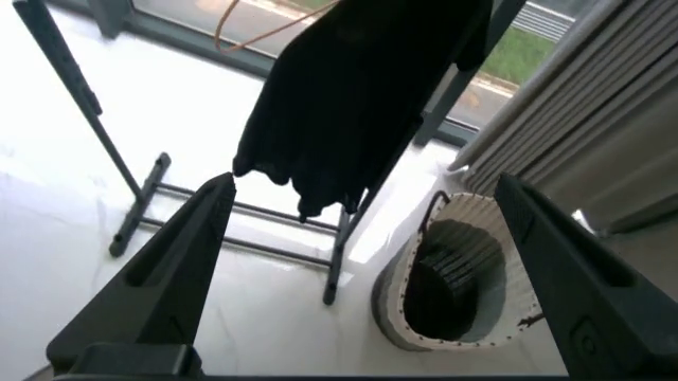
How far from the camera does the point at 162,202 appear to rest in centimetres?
117.8

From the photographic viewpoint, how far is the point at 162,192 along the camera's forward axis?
3.914ft

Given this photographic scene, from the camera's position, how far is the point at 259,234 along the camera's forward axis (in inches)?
47.23

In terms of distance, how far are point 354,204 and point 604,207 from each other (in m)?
1.209

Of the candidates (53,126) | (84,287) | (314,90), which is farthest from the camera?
(53,126)

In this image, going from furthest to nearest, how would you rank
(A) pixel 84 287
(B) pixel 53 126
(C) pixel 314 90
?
(B) pixel 53 126, (A) pixel 84 287, (C) pixel 314 90

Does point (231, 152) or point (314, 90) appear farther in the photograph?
point (231, 152)

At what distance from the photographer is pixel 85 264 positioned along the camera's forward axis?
3.380ft

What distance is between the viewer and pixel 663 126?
1.140 meters

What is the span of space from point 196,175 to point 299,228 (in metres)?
0.423

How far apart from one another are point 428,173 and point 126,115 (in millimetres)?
1235

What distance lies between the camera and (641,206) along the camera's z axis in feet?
4.468

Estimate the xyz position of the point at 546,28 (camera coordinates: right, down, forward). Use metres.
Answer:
(0.685, -0.539, 1.127)

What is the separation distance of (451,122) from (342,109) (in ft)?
3.668

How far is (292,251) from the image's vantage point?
1197mm

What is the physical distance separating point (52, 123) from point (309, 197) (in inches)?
42.11

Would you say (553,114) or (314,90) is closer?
(314,90)

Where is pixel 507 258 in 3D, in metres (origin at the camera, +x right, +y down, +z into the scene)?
(0.509, 0.206, 1.032)

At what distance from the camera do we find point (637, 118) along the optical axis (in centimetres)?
108.5

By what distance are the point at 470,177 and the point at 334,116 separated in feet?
3.495

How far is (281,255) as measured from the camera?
1182mm

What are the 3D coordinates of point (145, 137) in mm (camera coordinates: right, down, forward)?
(-722, -200, 1271)

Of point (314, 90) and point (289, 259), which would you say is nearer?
point (314, 90)
